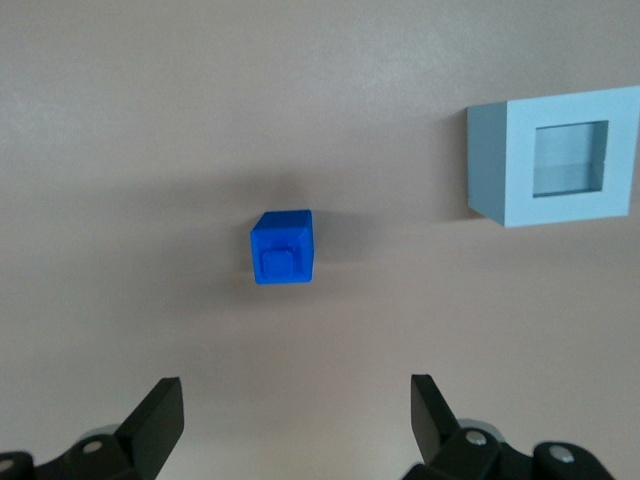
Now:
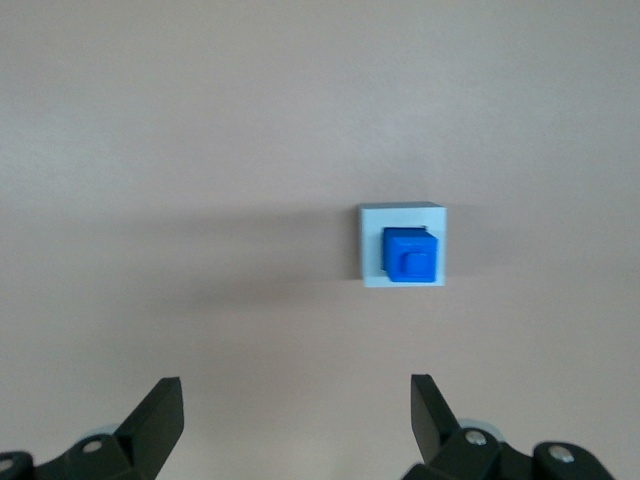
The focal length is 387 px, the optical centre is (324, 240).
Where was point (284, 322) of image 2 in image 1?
[363, 292]
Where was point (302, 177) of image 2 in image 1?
[387, 77]
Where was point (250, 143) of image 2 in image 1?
[307, 27]
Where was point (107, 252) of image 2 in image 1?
[104, 209]
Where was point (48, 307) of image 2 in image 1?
[29, 293]
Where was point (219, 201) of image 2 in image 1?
[263, 122]
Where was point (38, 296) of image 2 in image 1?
[13, 278]
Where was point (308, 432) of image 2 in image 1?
[395, 431]
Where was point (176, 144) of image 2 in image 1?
[192, 35]
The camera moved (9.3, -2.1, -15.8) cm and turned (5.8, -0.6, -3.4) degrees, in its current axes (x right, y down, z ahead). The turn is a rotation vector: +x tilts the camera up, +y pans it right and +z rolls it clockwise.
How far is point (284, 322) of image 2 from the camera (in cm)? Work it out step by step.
Same point in image 1: (363, 292)
Lens distortion: small
Without the rotation = (363, 292) rotated by (-5.8, 0.6, 3.4) degrees = (363, 335)
Disparity in x = 363 - 284 = 79 px
Pixels from centre = 363 - 324 = 39 px
Depth = (focal length · move right - pixels from centre · move ahead) / disparity = (387 · 9.3 - 39 · (-15.8)) / 79 = (3599.1 - (-616.2)) / 79 = 4215.3 / 79 = 53.4 cm
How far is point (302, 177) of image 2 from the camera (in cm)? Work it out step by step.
Same point in image 1: (387, 77)
Lens distortion: small
Without the rotation = (387, 77) rotated by (-5.8, 0.6, 3.4) degrees = (397, 125)
Disparity in x = 397 - 302 = 95 px
Pixels from centre = 397 - 324 = 73 px
Depth = (focal length · move right - pixels from centre · move ahead) / disparity = (387 · 9.3 - 73 · (-15.8)) / 95 = (3599.1 - (-1153.4)) / 95 = 4752.5 / 95 = 50.0 cm
